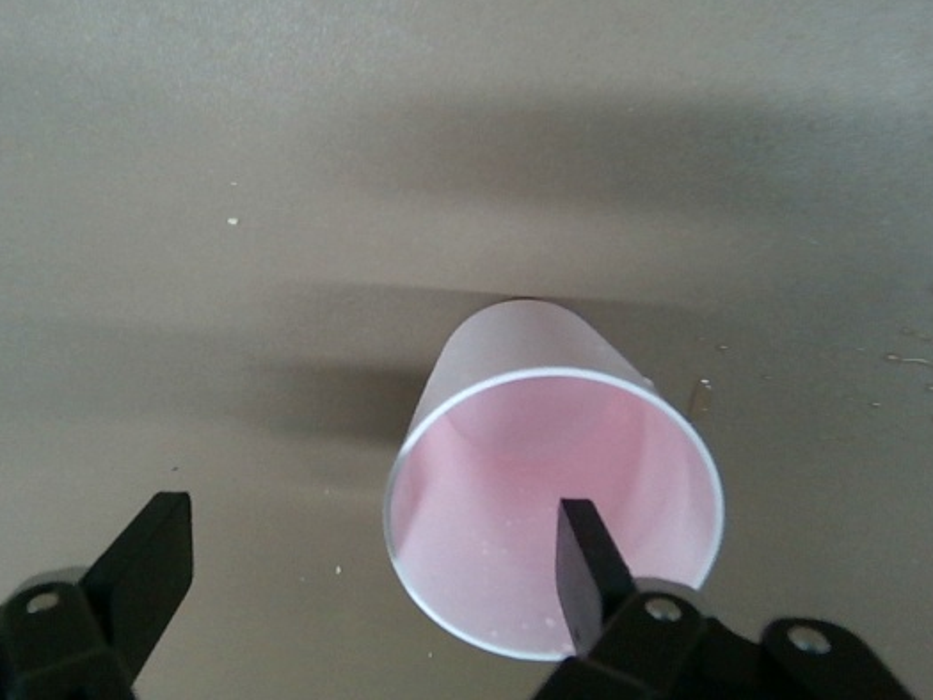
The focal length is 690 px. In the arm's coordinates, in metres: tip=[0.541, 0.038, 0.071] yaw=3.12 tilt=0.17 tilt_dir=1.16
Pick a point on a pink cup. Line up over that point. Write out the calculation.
Pink cup: pixel (537, 416)
Going straight down, the gripper lands at: (402, 404)
Gap right in the image ≈ 0.046 m
Gap up in the image ≈ -0.002 m
Image right, in the arm's axes = (cos(yaw), sin(yaw)) = (cos(3.12), sin(3.12)) = (-1.000, 0.022)
Image up, in the arm's axes = (-sin(yaw), cos(yaw)) = (-0.022, -1.000)
Move = gap right × image right + gap up × image up = 0.046 × (-1.000, 0.022) + (-0.002) × (-0.022, -1.000) = (-0.046, 0.003) m
New position = tip + move = (0.541, 0.038) + (-0.046, 0.003) = (0.495, 0.041) m
Distance to move = √((-0.046)² + 0.003²) = 0.046 m
Lined up already (within 0.02 m)? 0.046 ≥ 0.02, so no
